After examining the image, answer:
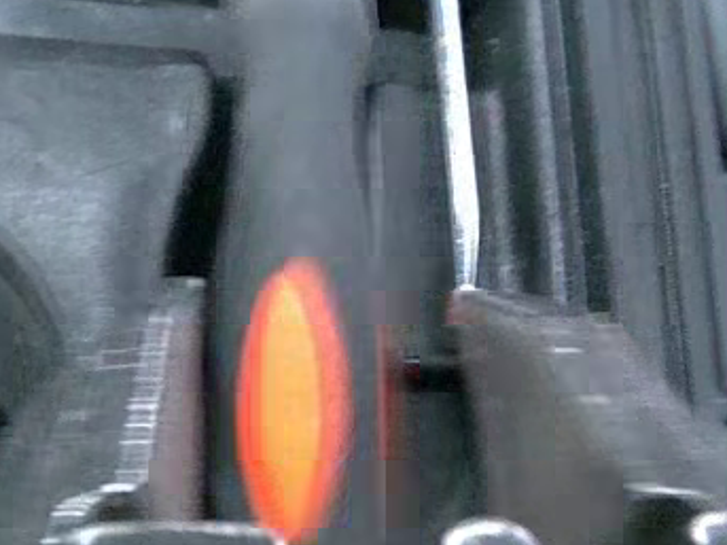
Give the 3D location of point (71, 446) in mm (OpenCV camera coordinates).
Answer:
(-21, 13, 59)

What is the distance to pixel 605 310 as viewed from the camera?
119 millimetres

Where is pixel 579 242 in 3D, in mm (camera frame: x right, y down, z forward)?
(31, -4, 124)

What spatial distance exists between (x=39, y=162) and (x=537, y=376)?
0.07m

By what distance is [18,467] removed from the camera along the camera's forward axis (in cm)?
5.7

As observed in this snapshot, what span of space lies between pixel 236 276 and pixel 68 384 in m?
0.04

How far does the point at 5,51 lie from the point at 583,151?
0.269ft

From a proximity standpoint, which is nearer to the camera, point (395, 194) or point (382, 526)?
point (382, 526)

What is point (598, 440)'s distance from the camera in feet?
0.21

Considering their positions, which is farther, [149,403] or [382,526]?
[382,526]

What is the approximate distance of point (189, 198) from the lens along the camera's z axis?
0.359ft

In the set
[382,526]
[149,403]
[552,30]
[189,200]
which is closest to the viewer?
[149,403]

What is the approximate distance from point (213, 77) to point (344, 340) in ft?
0.14

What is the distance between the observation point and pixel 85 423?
6.1cm

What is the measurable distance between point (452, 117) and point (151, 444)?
8.5 centimetres

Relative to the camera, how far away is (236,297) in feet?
0.33

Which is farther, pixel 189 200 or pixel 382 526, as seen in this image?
pixel 189 200

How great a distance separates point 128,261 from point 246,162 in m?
0.02

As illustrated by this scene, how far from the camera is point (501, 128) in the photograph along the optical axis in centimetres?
13.3

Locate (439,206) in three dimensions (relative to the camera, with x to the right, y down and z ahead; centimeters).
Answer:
(1.1, -1.0, 12.8)

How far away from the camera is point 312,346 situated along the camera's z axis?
98 mm

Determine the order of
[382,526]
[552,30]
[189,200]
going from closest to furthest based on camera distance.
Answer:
[382,526] < [189,200] < [552,30]

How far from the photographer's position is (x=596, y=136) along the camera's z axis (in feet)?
0.41
